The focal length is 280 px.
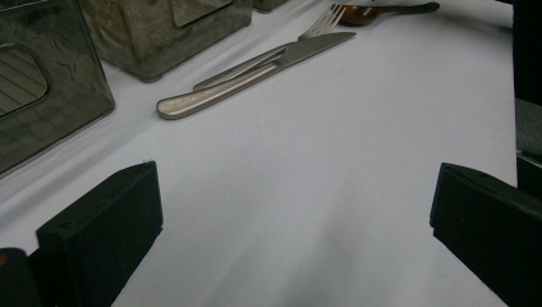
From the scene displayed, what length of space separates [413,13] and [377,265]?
355 mm

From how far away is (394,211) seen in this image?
166 millimetres

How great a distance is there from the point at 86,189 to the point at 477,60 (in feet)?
1.25

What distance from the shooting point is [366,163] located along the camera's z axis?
189mm

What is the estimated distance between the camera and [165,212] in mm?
152

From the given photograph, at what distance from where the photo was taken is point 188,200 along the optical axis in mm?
158

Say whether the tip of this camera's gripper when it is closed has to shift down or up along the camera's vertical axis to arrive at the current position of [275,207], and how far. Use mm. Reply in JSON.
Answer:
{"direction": "down", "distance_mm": 24}

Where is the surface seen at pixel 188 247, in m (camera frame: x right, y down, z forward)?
(-0.042, 0.048, 0.141)

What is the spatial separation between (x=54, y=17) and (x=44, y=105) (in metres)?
0.05

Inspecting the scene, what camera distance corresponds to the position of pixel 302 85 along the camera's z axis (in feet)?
0.79

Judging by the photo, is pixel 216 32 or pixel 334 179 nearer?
pixel 334 179

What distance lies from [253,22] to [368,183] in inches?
8.95

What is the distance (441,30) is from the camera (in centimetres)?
34.4

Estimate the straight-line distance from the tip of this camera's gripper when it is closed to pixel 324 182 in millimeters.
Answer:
67

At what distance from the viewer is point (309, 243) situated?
148 millimetres

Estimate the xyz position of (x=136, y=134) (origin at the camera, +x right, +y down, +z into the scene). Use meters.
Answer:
(-0.091, -0.013, 0.186)

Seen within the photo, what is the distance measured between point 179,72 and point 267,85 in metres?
0.08

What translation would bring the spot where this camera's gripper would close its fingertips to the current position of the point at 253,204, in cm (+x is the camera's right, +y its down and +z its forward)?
(-2.0, 2.2, 4.7)

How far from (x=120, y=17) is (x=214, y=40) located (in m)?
0.09

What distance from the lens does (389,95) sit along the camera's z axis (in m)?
0.24

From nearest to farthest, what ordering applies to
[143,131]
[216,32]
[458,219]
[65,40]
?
[458,219] → [65,40] → [143,131] → [216,32]

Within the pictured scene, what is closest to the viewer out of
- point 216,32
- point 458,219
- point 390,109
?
point 458,219

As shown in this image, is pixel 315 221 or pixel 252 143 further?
pixel 252 143

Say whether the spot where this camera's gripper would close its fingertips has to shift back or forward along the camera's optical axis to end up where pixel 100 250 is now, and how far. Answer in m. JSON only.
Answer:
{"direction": "back", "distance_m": 0.054}

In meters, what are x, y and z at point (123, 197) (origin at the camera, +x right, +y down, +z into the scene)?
(-0.036, 0.011, 0.067)

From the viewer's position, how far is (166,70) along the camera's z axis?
229 mm
